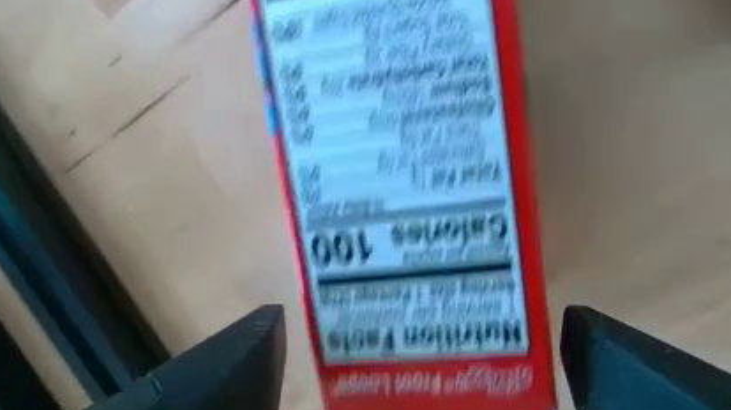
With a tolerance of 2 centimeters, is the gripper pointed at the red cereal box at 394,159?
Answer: No.
